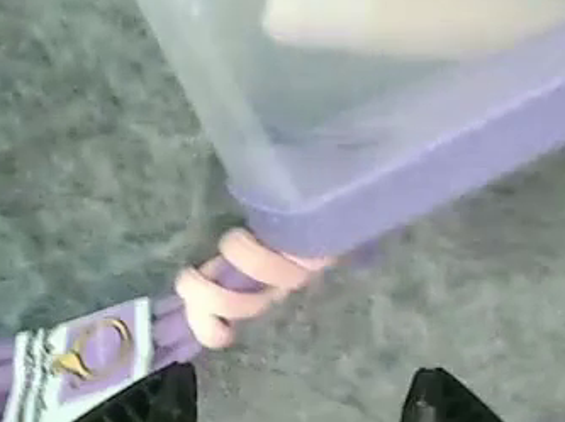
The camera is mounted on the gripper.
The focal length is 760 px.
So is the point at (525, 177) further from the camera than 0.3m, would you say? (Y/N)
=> N
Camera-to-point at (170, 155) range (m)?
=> It's 0.143m away.
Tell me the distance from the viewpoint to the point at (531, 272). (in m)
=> 0.158m.
